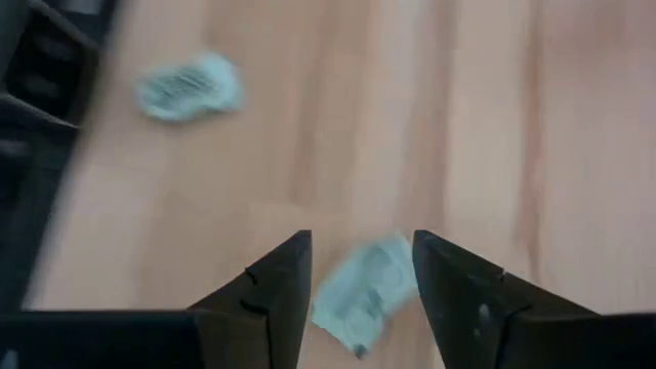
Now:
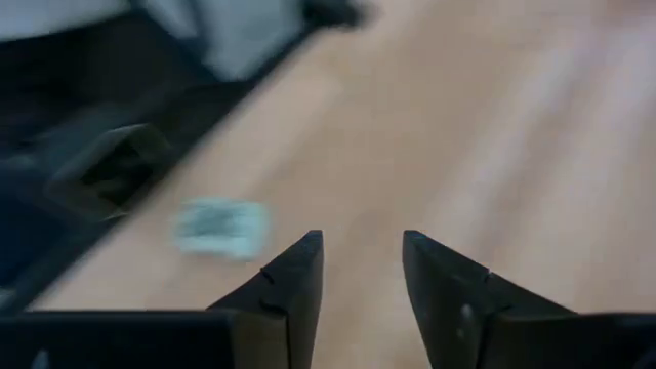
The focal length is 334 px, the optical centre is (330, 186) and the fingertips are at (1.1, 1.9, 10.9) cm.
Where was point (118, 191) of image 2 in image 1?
[56, 94]
